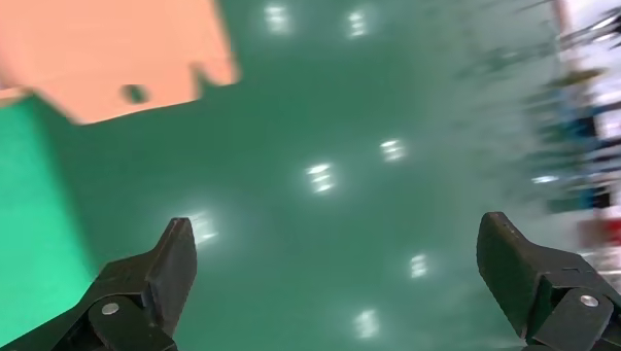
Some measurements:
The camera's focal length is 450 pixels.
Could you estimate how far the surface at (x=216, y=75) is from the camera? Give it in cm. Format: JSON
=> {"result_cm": 53.4}
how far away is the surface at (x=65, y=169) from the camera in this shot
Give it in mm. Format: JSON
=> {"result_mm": 434}
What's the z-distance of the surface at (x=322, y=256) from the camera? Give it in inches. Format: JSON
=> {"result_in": 28.4}
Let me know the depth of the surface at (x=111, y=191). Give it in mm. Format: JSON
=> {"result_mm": 466}
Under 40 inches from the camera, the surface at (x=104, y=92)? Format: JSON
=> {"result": true}
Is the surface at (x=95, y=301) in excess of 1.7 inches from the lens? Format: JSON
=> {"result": true}
